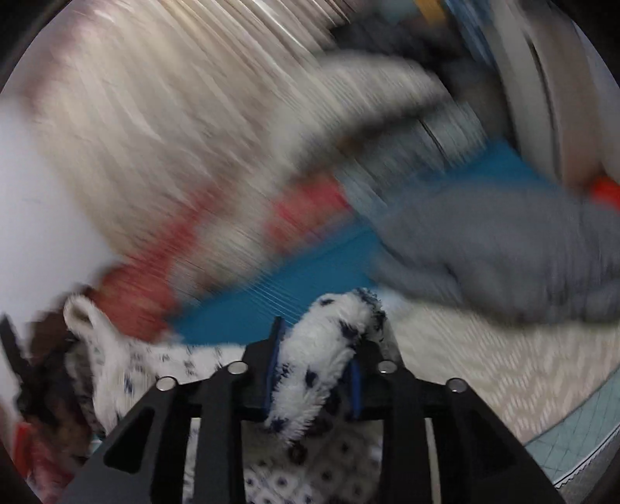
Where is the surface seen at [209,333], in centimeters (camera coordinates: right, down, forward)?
(-31.0, 21.3, 68.0)

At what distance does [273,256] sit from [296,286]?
146 mm

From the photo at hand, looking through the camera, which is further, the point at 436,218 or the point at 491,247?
the point at 436,218

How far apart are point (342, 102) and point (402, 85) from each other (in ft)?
0.685

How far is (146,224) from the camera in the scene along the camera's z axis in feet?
4.271

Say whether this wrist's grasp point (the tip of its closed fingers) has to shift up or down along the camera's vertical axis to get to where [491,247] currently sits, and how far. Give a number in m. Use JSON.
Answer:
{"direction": "up", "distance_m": 0.059}

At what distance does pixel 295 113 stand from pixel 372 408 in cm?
78.6

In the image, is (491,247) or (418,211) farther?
(418,211)

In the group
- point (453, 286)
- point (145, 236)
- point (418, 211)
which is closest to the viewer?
point (453, 286)

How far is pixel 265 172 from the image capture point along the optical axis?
30.27 inches

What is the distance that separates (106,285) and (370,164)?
144.7 centimetres

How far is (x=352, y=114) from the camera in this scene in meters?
0.600

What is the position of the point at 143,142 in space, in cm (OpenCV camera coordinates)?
(-95.8, -71.0, 99.6)

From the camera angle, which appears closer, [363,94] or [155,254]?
[363,94]

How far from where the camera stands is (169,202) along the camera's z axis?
48.84 inches

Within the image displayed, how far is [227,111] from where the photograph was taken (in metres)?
1.017

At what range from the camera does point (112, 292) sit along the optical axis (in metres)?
0.983

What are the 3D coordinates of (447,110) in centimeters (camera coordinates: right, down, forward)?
(43.8, -48.6, 54.1)

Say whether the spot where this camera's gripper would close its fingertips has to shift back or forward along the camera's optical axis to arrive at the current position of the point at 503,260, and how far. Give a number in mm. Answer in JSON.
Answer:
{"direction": "forward", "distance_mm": 101}

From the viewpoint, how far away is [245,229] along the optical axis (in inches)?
28.03

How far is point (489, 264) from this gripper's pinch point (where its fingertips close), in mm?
260

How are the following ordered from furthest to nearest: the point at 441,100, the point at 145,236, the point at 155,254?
the point at 145,236 → the point at 155,254 → the point at 441,100

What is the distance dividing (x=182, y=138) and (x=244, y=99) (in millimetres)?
401

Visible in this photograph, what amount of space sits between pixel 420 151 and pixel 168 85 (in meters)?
1.278

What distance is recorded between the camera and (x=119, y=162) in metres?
1.026

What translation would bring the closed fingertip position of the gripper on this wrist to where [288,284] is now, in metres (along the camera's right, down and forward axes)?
(-0.053, 0.014, 0.483)

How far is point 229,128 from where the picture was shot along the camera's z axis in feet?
3.533
